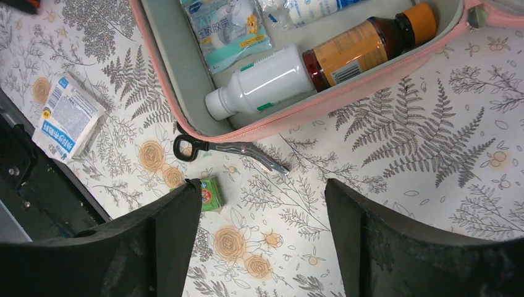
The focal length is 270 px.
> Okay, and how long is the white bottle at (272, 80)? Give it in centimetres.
10.0 cm.
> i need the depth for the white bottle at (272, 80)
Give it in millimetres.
233 mm.
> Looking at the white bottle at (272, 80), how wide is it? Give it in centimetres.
4.1 cm.
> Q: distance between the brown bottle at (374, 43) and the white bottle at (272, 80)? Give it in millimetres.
85 mm.
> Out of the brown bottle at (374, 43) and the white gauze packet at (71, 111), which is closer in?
The brown bottle.
